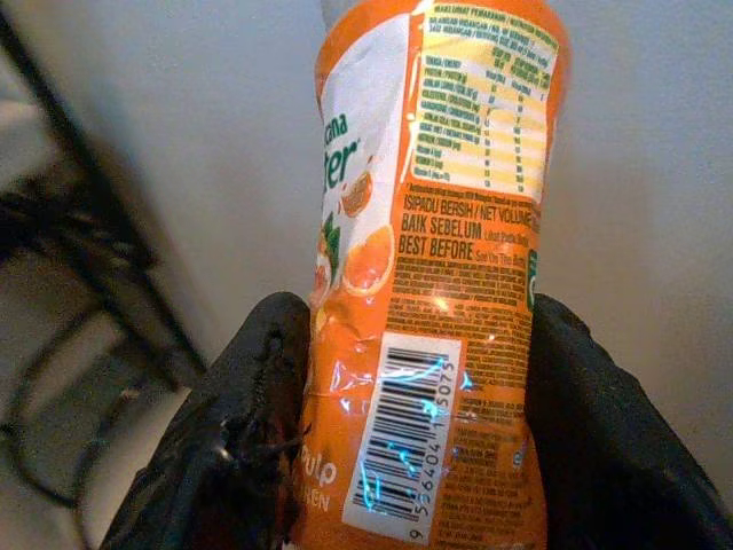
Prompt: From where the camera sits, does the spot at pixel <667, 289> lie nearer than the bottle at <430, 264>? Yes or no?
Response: No.

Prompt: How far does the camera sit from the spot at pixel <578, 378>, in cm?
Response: 6.6 cm.

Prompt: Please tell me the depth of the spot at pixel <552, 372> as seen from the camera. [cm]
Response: 7.1 cm.

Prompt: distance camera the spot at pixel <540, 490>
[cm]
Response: 6.8 cm.

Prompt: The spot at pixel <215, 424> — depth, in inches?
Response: 2.4 in.

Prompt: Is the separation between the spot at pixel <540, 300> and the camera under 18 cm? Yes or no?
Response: Yes.

